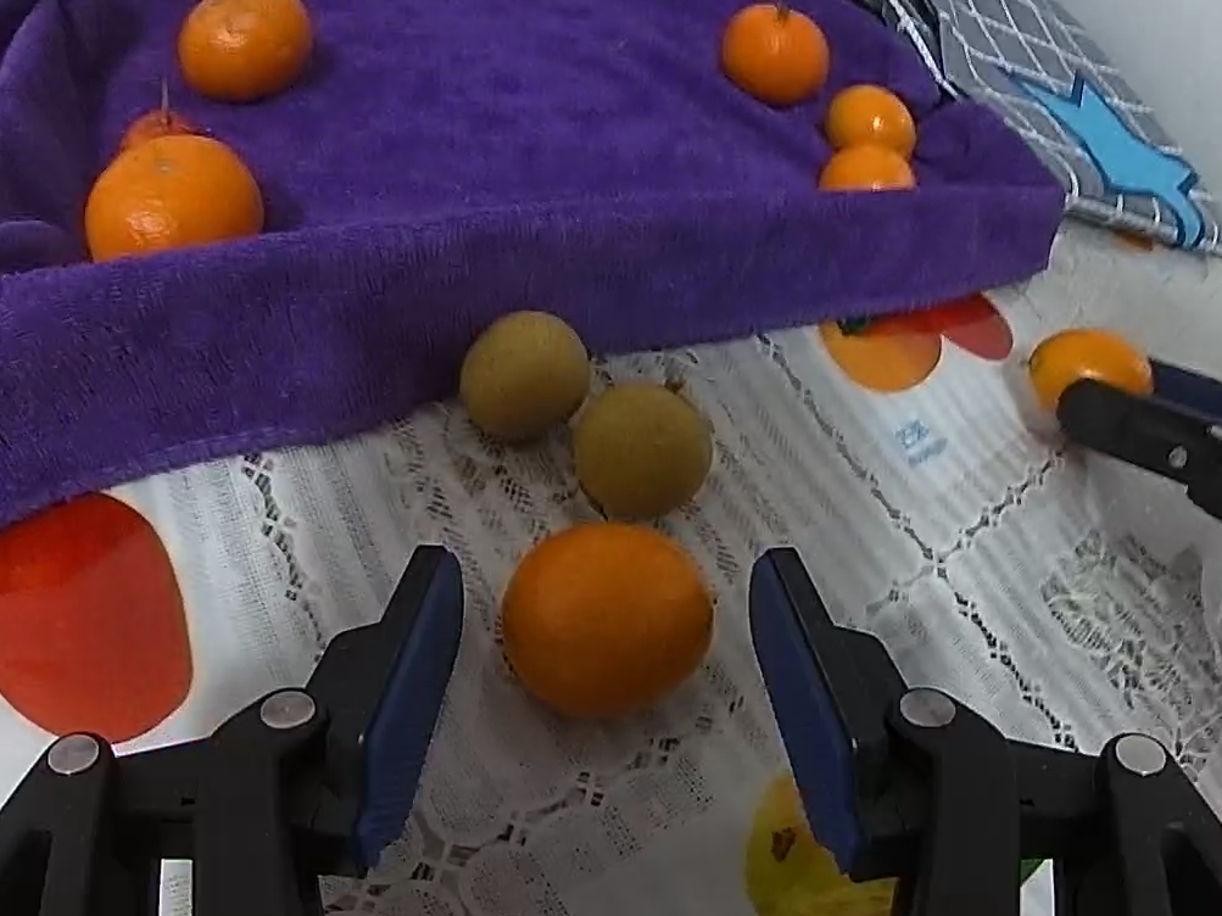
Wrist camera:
**Question:** Estimate how far the orange fruit seen at <607, 609> lies from the small brownish-yellow round fruit seen at <526, 373> in the physical scene. Use inches.
**Answer:** approximately 1.9 inches

**Question:** Estimate how far the round orange seen at <249, 38> lies from the purple towel seen at <512, 121> in the physical scene. Use inches.
**Answer:** approximately 3.4 inches

**Question:** How wide does the small brownish-yellow round fruit seen at <526, 373> measure? Use inches.
**Answer:** approximately 1.0 inches

**Question:** How far away does the round orange seen at <249, 38> sit from the point where this was shot? Use inches.
**Answer:** approximately 7.2 inches

**Question:** What's the depth to the small brownish-yellow round fruit seen at <526, 373>? Use inches.
**Answer:** approximately 5.4 inches

**Question:** From this vantage point, how far off is the orange fruit seen at <607, 609>? Use inches.
**Answer:** approximately 4.2 inches

